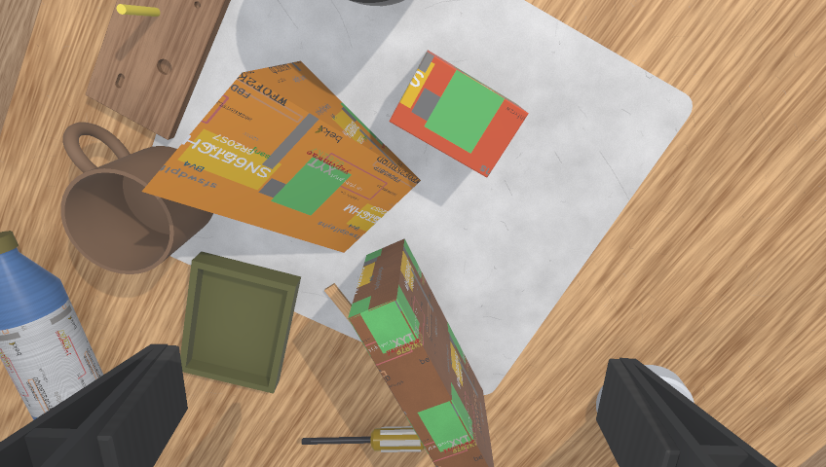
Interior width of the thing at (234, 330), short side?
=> 8 centimeters
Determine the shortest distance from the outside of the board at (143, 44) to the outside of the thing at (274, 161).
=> 4 centimeters
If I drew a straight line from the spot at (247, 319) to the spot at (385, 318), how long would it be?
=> 19 centimeters
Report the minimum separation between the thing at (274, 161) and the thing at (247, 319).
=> 5 centimeters
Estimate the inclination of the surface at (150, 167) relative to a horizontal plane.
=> 90°
